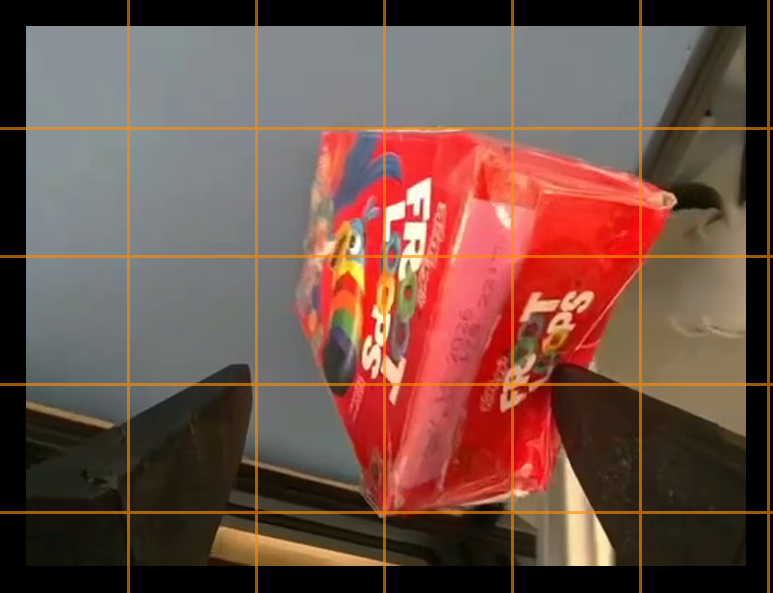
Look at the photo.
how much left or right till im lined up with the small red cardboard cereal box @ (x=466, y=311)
Right: 0.9 centimeters
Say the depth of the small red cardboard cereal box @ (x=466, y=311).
8.5 centimeters
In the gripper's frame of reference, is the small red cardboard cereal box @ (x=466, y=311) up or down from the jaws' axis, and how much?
Up: 2.4 centimeters
